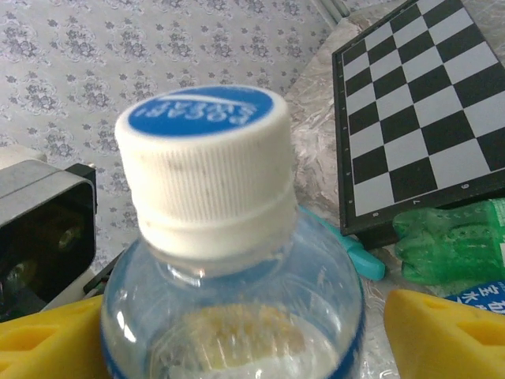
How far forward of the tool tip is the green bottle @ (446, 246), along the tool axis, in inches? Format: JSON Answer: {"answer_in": 4.4}
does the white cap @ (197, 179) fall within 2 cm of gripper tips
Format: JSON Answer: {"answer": false}
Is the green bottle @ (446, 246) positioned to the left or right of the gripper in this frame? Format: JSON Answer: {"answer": "right"}
